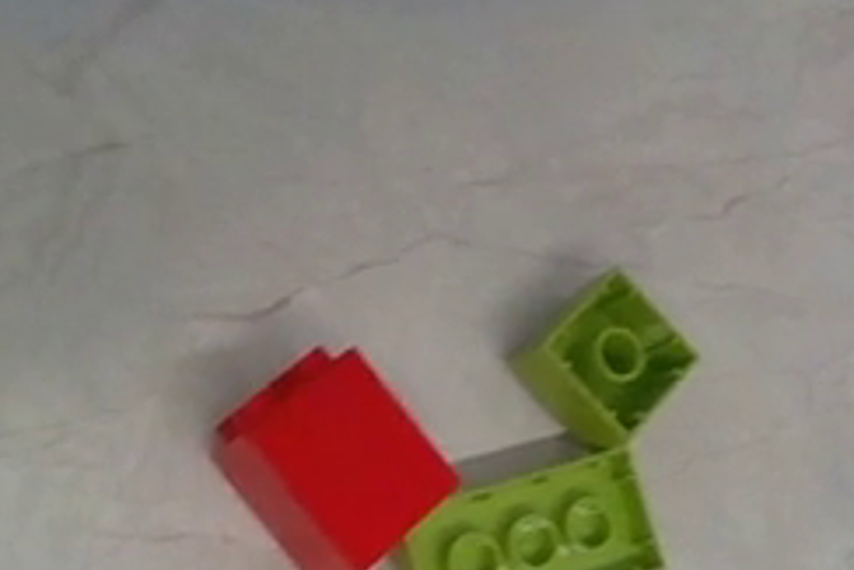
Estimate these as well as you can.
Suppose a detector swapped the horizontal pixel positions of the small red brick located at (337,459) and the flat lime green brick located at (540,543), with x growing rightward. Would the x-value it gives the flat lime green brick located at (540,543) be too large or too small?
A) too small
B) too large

A) too small

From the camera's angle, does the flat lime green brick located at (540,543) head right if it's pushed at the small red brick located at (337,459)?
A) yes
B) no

B) no

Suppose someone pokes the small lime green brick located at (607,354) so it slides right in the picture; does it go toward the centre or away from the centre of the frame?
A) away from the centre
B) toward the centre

A) away from the centre

